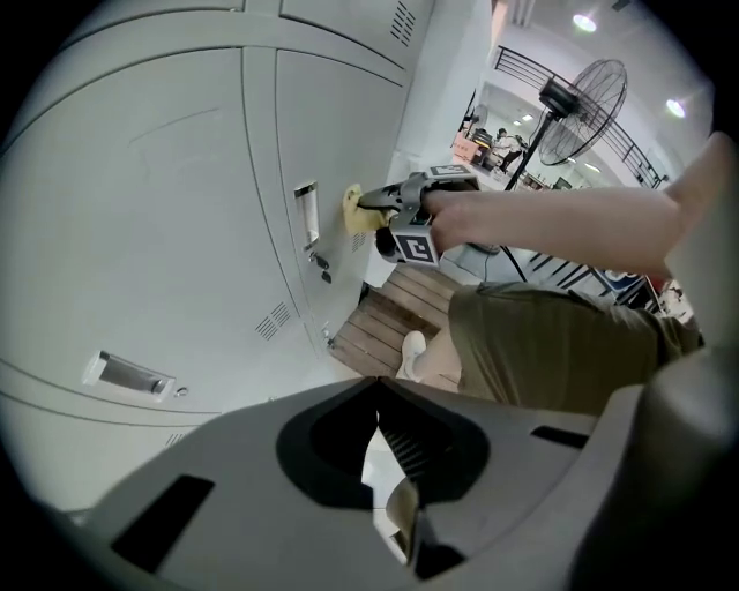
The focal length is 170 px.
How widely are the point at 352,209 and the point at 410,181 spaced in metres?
0.123

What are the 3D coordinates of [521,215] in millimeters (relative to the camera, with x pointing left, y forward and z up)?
(-147, 133, 78)

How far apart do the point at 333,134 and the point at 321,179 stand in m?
0.062

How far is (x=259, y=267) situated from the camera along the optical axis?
0.196 m

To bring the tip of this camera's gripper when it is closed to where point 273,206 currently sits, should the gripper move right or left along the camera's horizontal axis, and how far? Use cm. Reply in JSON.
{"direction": "left", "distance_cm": 12.0}

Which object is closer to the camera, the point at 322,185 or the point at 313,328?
the point at 322,185

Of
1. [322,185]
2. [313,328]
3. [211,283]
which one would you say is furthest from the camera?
[313,328]

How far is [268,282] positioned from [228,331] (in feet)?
0.290

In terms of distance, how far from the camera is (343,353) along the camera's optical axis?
0.754 m

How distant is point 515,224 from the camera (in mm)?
140

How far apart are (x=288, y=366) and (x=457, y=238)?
0.497 m

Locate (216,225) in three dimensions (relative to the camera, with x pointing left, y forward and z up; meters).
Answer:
(0.142, 0.120, 0.062)

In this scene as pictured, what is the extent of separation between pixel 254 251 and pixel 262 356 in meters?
0.222

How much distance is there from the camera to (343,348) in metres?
0.765

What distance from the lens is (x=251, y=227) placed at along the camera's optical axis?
157 mm

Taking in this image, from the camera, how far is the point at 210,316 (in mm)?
156

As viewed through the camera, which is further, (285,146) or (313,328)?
(313,328)

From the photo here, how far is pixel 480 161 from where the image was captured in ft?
11.536

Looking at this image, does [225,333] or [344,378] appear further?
[344,378]

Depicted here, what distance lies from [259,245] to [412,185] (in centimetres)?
20.5

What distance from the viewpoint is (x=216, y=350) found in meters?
0.181

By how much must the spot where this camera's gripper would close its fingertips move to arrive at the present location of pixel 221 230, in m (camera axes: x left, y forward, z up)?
(0.150, 0.017, 0.113)

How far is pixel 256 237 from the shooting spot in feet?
0.560

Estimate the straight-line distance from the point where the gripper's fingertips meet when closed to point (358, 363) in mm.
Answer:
691

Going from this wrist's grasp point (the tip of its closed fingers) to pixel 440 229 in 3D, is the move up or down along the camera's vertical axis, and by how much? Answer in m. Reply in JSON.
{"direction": "up", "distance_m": 0.131}

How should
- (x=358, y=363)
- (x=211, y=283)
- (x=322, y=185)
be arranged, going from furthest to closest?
(x=358, y=363) → (x=322, y=185) → (x=211, y=283)

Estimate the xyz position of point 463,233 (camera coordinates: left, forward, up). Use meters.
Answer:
(-0.102, 0.179, 0.068)
